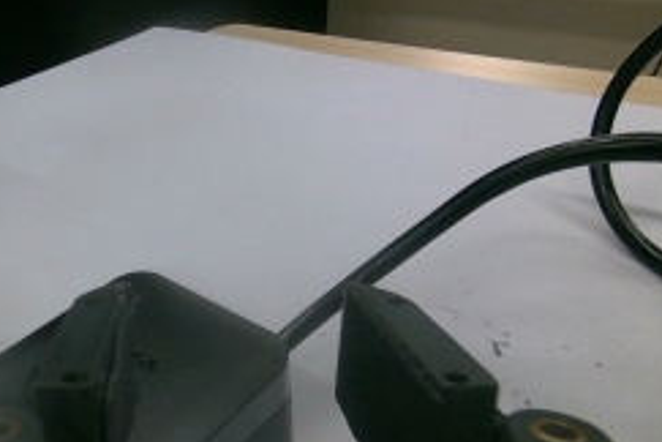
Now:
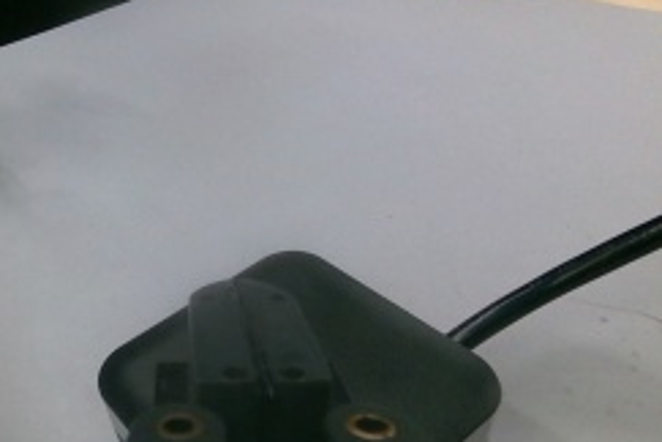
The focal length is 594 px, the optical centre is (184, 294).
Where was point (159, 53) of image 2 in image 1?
[46, 124]
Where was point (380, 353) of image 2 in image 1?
[197, 338]
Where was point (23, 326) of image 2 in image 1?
out of view
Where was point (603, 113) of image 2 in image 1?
[414, 153]
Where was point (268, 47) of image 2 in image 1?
[143, 115]
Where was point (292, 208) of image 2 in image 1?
[164, 249]
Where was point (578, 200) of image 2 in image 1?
[395, 223]
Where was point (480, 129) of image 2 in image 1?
[319, 172]
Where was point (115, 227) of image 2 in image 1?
[6, 279]
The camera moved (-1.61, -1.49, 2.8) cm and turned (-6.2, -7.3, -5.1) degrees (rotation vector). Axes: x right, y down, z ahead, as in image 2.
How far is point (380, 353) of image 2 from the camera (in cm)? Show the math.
Same point in image 1: (197, 338)
Lens distortion: small
Corrected for the turn = (197, 338) rotated by (6.2, 7.3, 5.1) degrees = (272, 278)
Parallax in x = 272 - 380 = -108 px
Pixels from centre = 272 - 184 = 88 px
Depth = (focal length * move right - pixels from centre * move ahead) / parallax = (594 * (-1.61) - 88 * 2.8) / (-108) = (-956.34 - 246.4) / (-108) = -1202.74 / (-108) = 11.1 cm
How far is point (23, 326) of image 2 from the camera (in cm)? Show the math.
Same point in image 1: out of view, so can't triangulate
Estimated depth: about 22.2 cm
